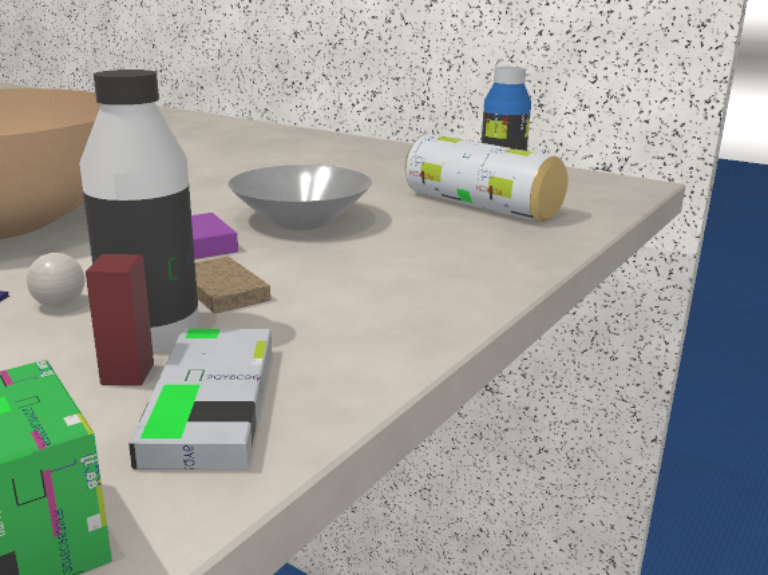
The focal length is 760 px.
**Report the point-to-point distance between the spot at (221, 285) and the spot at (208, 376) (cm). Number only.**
12

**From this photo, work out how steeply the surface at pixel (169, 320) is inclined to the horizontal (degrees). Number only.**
89

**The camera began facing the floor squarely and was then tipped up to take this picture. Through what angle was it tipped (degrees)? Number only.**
67

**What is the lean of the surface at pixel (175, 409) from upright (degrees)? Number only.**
90

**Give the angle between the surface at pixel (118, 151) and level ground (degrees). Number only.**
64

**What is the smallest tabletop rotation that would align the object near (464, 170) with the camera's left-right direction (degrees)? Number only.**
42

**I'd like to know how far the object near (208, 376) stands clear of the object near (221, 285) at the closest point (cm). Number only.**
5

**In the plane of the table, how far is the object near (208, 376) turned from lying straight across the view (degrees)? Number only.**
88

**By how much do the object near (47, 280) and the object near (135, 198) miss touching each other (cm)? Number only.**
3

